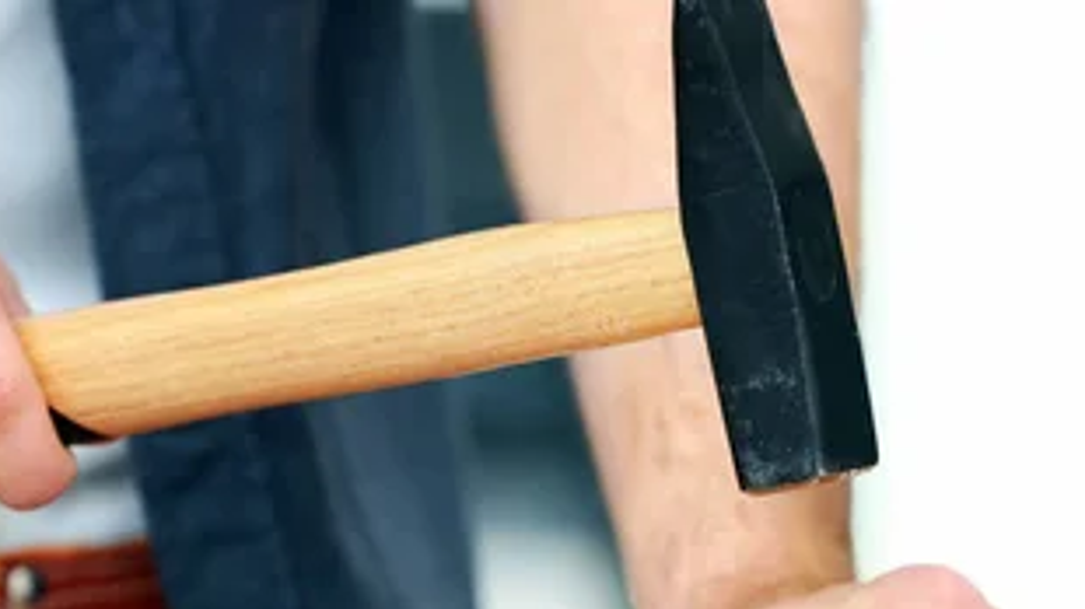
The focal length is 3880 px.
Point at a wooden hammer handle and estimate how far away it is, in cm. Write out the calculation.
Location: (365, 323)
Edges: (43, 379), (687, 267)
Apparent span = sqrt((687 - 43)^2 + (379 - 267)^2) = 654 px
Real span: about 17.0 cm
Distance from the camera = focal length * real span / apparent span = 3880 * 17.0 / 654 = 100.9 cm
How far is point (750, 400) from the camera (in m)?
1.000
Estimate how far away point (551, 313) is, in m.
1.006
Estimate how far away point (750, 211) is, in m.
0.987
